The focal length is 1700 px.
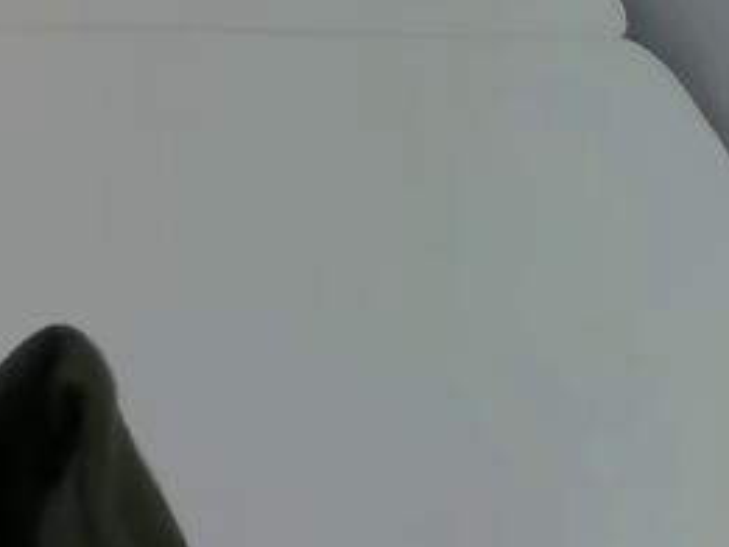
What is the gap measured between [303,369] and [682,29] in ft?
1.135

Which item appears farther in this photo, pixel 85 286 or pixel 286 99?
pixel 286 99

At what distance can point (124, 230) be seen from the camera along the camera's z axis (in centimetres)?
43.0

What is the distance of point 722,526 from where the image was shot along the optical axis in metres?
0.537

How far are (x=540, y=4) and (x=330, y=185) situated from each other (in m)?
0.204

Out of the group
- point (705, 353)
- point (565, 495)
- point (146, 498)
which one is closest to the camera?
point (146, 498)

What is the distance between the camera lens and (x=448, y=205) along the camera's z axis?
541 mm

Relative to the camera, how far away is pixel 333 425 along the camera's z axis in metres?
0.440

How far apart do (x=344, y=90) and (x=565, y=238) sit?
9.6 centimetres

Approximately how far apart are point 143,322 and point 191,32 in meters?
0.120

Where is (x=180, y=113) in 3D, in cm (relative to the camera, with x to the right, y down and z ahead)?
(-5.1, -4.5, 47.5)

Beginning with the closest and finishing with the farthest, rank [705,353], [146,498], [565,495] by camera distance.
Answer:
[146,498] → [565,495] → [705,353]

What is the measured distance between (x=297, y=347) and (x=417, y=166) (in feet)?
0.366

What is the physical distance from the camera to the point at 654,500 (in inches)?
20.48

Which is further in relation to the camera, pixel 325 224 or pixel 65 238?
pixel 325 224

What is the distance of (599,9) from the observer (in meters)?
0.708

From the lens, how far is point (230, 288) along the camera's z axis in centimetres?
44.5

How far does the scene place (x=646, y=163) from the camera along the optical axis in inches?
25.66

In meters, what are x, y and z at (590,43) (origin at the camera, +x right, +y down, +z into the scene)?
(0.091, -0.093, 0.681)

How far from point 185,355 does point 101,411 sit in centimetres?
5.1

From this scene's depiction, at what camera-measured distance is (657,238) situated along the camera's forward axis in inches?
24.48

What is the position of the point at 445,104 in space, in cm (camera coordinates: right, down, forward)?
(2.7, -5.7, 57.6)
